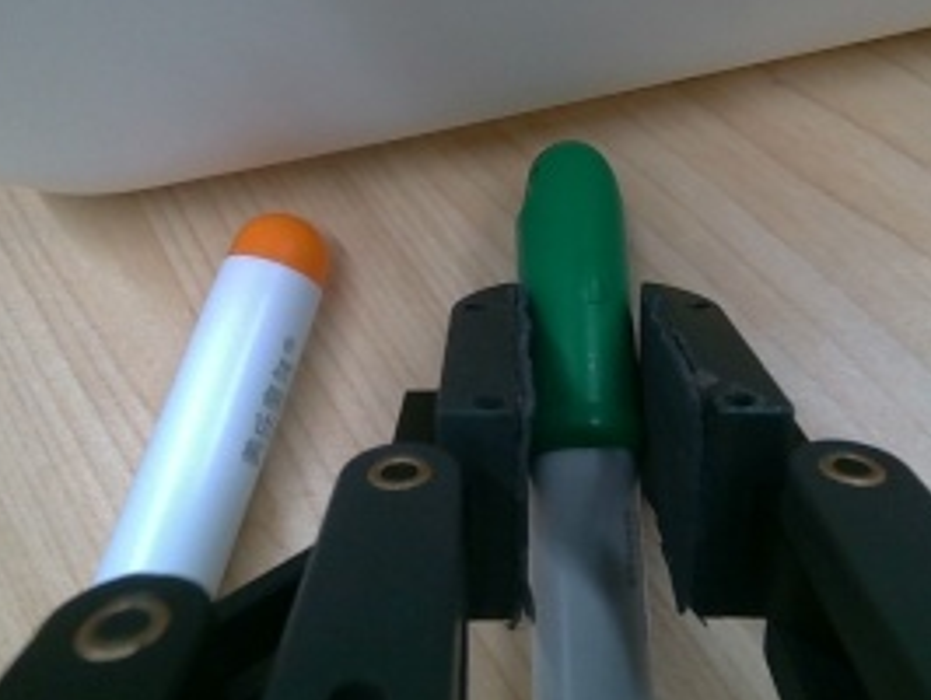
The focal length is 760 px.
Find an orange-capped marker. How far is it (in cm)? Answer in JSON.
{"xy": [176, 533], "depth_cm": 9.4}
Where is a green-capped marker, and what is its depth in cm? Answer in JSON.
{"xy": [572, 222], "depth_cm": 9.7}
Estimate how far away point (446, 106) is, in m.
0.11
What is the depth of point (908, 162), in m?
0.13
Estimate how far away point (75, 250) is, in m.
0.12
